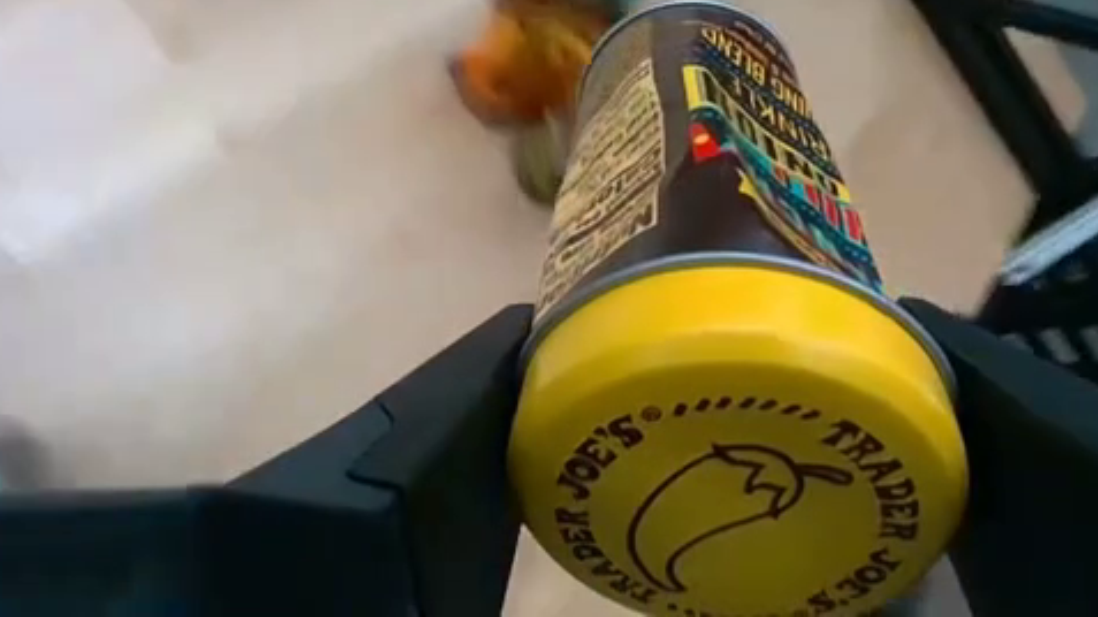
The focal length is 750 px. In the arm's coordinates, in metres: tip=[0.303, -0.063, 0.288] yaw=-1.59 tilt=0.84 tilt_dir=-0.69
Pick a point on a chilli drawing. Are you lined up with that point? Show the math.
Chilli drawing: at (753, 477)
Spot straight below the gripper: (295, 398)
Gap right in the picture ≈ -0.020 m (measured parallel to the ground, though from here the point appears right of the landing spot)
Gap up in the picture ≈ -0.016 m
Picture right, in the arm's axes = (cos(yaw), sin(yaw)) = (cos(-1.59), sin(-1.59)) = (-0.019, -1.000)
Picture up, in the arm's axes = (-sin(yaw), cos(yaw)) = (1.000, -0.019)
Move = gap right · picture right + gap up · picture up = -0.020 · (-0.019, -1.000) + (-0.016) · (1.000, -0.019) = (-0.016, 0.020) m
Goal = tip + move = (0.303, -0.063) + (-0.016, 0.020) = (0.287, -0.043) m
Length of the move = √((-0.016)² + 0.020²) = 0.026 m
Lined up (within 0.02 m)? 0.026 ≥ 0.02, so no
